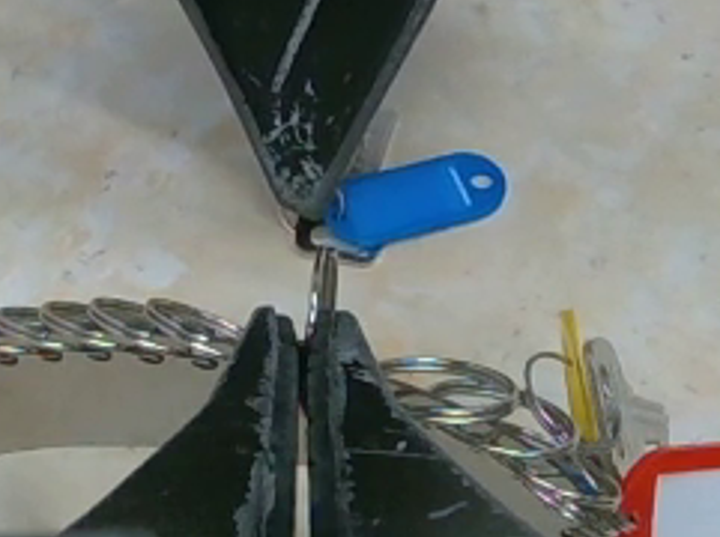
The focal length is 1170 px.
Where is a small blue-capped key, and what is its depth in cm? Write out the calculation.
Position in the image: (443, 192)
Endpoints: (325, 226), (503, 174)
Apparent span = √((503 - 325)² + (226 - 174)²) = 185 px
Physical span ≈ 4.9 cm
Distance = focal length · physical span / apparent span = 1170 · 4.9 / 185 = 31.0 cm
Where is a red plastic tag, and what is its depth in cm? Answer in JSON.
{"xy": [715, 505], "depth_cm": 18.2}
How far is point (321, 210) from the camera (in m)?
0.293
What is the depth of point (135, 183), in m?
0.324
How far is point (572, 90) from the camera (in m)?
0.326
